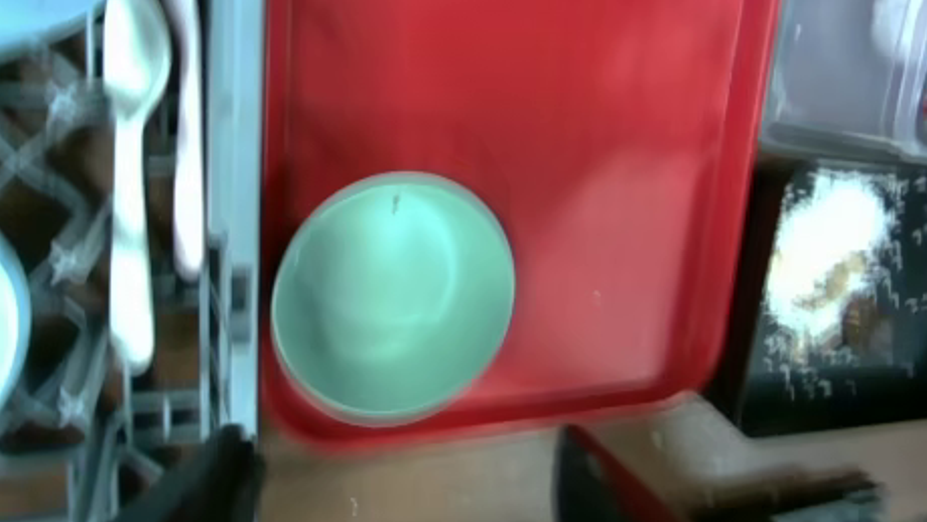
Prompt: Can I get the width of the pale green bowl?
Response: 12.9 cm.

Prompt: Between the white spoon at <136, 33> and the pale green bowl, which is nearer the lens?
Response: The white spoon.

